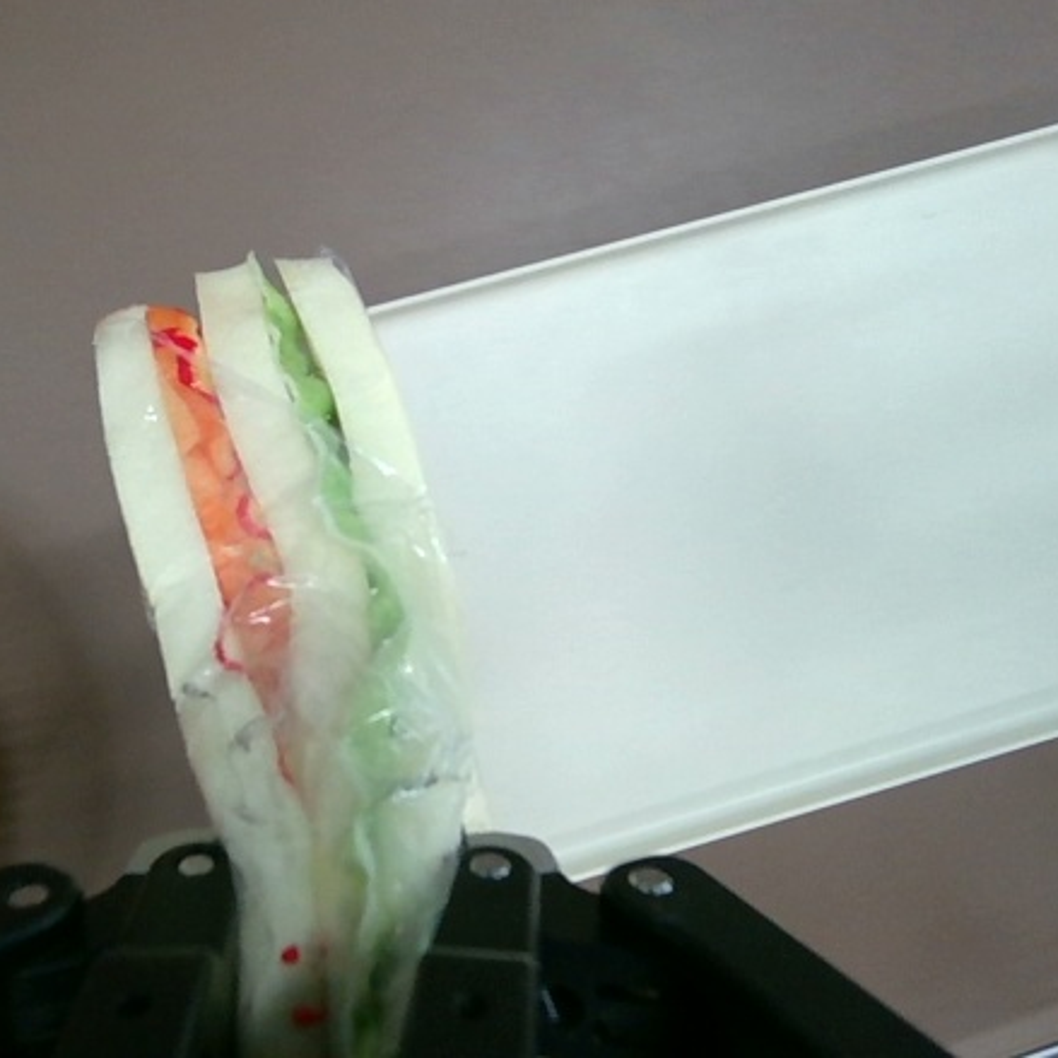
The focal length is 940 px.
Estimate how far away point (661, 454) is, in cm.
41.1
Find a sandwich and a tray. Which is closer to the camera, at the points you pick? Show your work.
Sandwich: pixel (285, 625), depth ≈ 12.2 cm
Tray: pixel (803, 504), depth ≈ 41.6 cm
Compare the depths: 12.2 < 41.6
Closer: sandwich
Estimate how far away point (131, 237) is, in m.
0.393
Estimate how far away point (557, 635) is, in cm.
41.2
